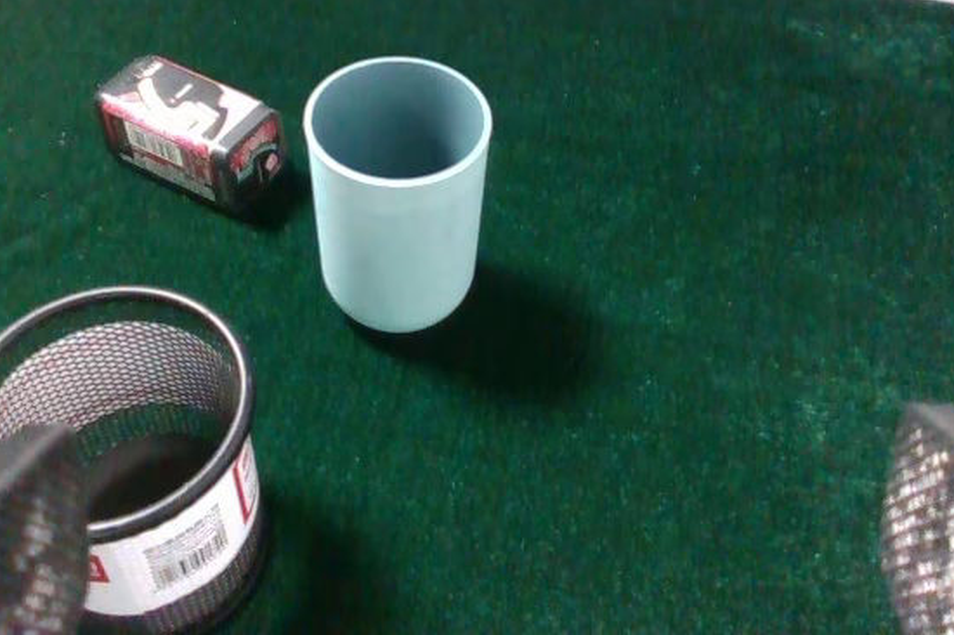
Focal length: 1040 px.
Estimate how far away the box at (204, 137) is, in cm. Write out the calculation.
Real size ≈ 9.3 cm
Edge pixels: (100, 88), (280, 173)
Size in pixels = √((280 - 100)² + (173 - 88)²) = 199 px
Distance = focal length × real size / size in pixels = 1040 × 9.3 / 199 = 48.6 cm
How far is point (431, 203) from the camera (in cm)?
38.7
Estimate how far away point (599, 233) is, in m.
0.50
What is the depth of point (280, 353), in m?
0.45
